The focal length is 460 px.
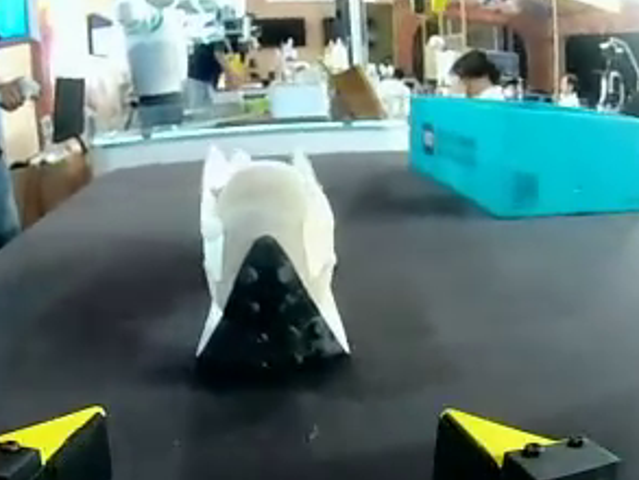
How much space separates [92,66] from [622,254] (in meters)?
5.404

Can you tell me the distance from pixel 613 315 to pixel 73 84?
7.695 feet

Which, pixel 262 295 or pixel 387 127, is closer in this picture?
pixel 262 295

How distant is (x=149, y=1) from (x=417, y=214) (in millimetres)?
1323

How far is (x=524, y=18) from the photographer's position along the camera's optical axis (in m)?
5.633

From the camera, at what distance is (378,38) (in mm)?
6357

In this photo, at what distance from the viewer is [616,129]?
21.45 inches

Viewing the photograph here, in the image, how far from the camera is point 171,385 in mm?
254

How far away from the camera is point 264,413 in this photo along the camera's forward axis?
0.234 meters

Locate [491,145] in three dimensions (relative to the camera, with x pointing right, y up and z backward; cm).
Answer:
(22.8, 12.4, -56.6)

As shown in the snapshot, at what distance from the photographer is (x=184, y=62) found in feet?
7.259

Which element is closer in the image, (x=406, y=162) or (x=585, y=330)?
(x=585, y=330)

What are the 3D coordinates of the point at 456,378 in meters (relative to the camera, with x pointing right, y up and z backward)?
(0.084, -0.082, -0.259)

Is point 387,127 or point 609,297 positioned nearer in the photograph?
point 609,297

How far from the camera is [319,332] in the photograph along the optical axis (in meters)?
0.262

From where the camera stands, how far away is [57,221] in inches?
23.38

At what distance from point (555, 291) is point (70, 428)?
1.252 feet
